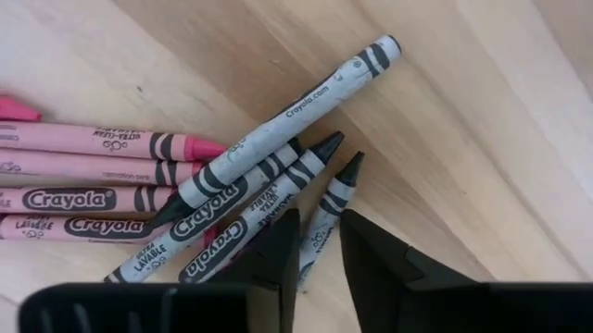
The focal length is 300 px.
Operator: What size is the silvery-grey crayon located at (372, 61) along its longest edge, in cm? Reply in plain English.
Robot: Based on the photo, the length of the silvery-grey crayon located at (372, 61) is estimated at 8.8 centimeters.
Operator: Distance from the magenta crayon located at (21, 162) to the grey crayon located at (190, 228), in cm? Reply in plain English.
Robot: The distance from the grey crayon located at (190, 228) to the magenta crayon located at (21, 162) is 5.0 centimeters.
